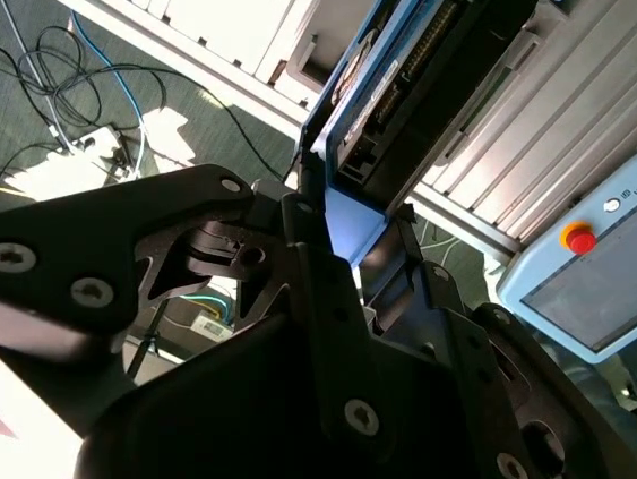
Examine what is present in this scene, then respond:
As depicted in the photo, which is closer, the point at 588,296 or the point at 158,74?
the point at 588,296

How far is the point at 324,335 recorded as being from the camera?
7.8cm

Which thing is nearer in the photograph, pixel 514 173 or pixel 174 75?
pixel 514 173

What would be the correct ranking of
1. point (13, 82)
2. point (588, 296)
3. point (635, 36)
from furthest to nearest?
point (13, 82)
point (588, 296)
point (635, 36)

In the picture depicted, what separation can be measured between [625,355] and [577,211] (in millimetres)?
1071

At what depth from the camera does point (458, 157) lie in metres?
0.508

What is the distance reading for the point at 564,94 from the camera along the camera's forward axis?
1.539ft

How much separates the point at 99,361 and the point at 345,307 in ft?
0.142

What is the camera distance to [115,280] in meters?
0.072

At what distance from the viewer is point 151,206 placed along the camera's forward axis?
0.089 m

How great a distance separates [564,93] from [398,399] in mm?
495

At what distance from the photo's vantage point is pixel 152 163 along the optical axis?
1412mm

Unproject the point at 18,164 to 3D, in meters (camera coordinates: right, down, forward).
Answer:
(-0.955, -0.238, 1.412)

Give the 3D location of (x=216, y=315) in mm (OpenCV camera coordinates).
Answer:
(-367, 273, 1619)

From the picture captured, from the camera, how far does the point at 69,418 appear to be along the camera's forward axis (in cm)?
6.1

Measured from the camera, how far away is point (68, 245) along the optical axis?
0.239 feet

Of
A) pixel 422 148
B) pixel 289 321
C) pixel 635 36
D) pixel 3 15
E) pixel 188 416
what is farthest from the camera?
pixel 3 15

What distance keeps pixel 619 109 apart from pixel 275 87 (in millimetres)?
371

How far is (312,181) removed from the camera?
0.435ft

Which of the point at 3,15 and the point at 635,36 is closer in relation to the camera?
the point at 635,36

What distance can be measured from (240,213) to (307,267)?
0.025 meters

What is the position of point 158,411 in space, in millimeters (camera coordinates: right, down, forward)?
(-22, 23, 60)

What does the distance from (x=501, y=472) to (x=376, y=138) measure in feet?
0.312
